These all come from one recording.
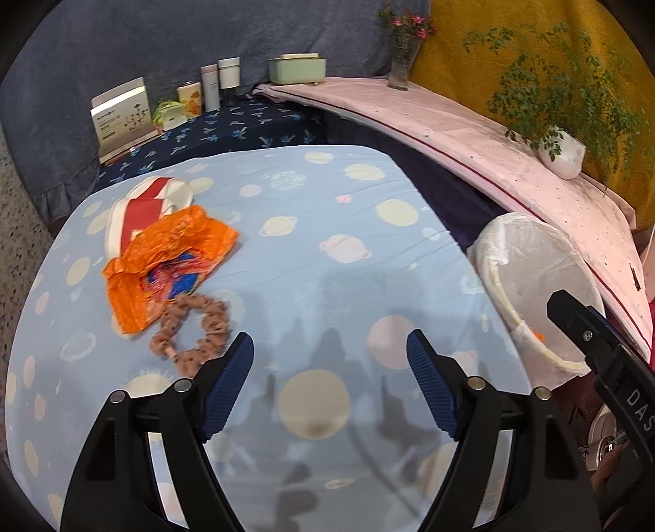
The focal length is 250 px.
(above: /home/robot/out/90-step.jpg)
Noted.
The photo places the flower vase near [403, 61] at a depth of 80cm.
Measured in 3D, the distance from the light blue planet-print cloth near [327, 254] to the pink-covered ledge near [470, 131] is 59cm.
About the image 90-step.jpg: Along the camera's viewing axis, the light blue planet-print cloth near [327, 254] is 25cm out.
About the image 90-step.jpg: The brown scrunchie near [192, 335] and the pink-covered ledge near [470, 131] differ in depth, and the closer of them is the brown scrunchie.
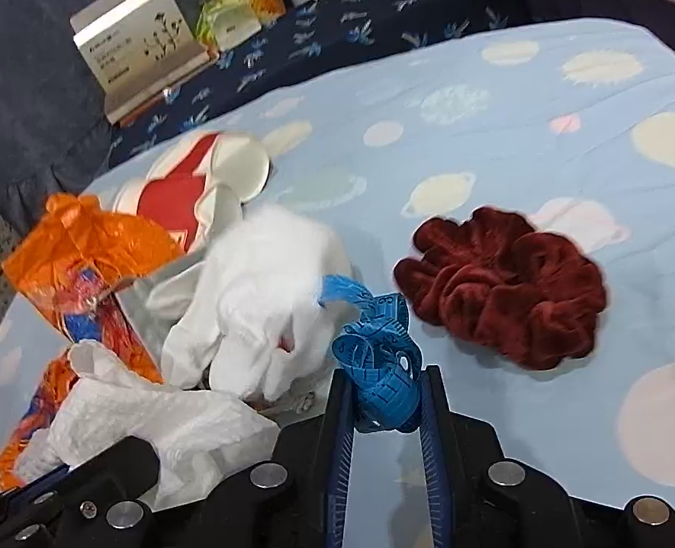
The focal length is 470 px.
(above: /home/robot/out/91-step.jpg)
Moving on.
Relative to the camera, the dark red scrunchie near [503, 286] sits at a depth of 16cm.
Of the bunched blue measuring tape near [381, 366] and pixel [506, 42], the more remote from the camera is pixel [506, 42].
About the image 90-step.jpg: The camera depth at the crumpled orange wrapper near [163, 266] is 21cm.
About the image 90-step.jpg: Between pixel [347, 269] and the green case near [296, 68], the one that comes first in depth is pixel [347, 269].
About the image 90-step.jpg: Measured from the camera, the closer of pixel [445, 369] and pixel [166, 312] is pixel [445, 369].
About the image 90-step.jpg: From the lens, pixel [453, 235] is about 64cm away.
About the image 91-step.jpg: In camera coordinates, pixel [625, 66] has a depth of 27cm.
